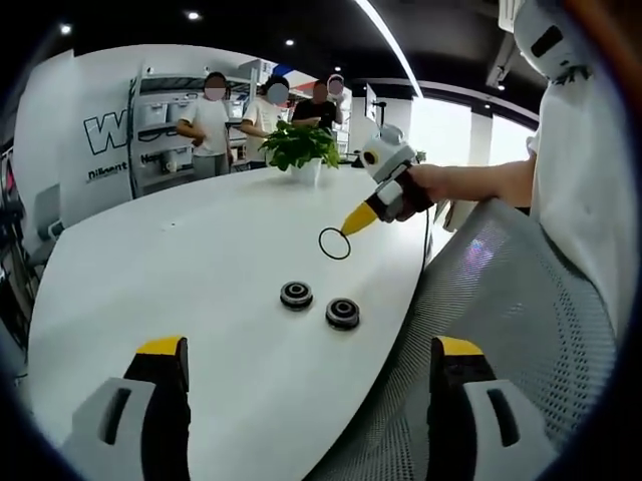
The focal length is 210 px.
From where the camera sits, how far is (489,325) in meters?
0.135

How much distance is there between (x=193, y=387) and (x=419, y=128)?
6055 millimetres

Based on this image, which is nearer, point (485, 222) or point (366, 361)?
point (366, 361)

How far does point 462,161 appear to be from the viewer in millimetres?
4162

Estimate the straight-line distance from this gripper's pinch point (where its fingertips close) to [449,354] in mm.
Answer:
72

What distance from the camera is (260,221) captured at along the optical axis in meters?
0.532

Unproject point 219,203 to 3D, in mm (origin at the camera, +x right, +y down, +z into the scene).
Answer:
(-333, -137, 660)

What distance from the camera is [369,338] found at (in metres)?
0.231

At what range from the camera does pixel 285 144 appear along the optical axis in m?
0.867

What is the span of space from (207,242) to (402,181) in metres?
0.396

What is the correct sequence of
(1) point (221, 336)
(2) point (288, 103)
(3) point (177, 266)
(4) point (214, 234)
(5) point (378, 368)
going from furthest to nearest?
1. (2) point (288, 103)
2. (4) point (214, 234)
3. (3) point (177, 266)
4. (1) point (221, 336)
5. (5) point (378, 368)

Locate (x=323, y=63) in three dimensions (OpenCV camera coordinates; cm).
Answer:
(13.7, -386.9, 332.4)

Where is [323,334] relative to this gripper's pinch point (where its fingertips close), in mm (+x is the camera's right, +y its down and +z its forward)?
(4, 48, 120)

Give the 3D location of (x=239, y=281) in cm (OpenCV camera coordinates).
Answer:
(-12.2, 5.8, 31.3)

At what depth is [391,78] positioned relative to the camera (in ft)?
11.945

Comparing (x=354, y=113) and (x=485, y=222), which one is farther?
(x=354, y=113)

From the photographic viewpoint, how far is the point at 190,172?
6.174 feet

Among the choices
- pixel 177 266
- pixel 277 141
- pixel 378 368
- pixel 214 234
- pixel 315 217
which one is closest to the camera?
pixel 378 368

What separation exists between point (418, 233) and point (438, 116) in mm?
5657

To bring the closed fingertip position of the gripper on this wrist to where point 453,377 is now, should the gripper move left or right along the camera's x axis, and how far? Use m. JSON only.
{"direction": "right", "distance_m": 0.053}

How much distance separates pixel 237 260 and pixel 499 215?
1.438ft

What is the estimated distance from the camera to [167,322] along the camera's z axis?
216 mm

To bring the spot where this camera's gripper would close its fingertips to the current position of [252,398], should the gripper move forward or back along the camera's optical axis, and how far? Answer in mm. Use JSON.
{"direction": "forward", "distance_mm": 38}

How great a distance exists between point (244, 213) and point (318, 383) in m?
0.509

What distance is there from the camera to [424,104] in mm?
4171

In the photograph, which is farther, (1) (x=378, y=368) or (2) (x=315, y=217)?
(2) (x=315, y=217)

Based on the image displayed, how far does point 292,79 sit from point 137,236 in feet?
14.233
